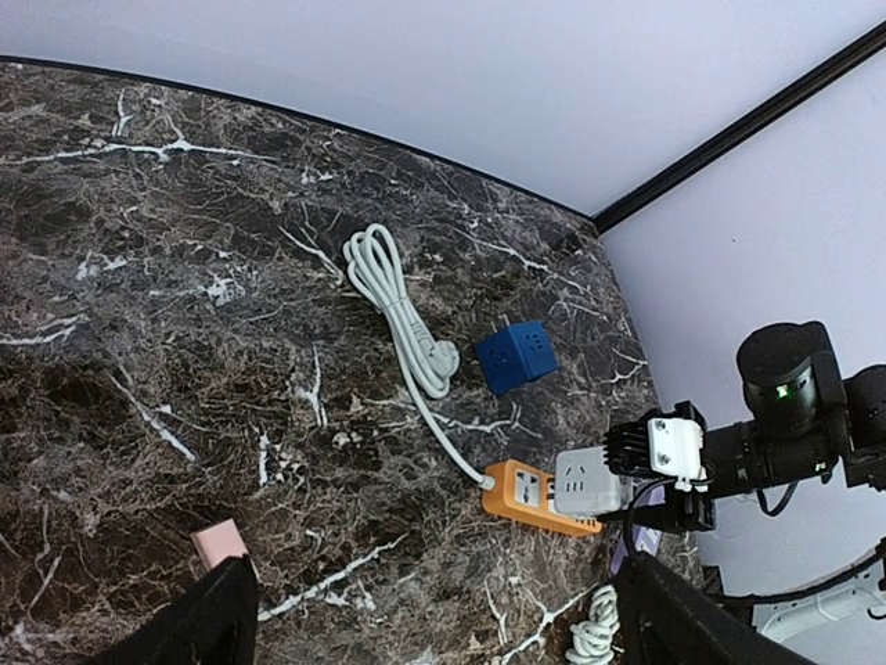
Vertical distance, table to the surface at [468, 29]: 18.0 cm
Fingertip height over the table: 26.2 cm
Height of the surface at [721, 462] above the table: 22.3 cm
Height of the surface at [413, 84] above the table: 7.8 cm
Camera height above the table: 34.7 cm
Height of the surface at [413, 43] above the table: 13.1 cm
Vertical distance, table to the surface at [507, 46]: 18.5 cm
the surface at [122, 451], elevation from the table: 0.0 cm
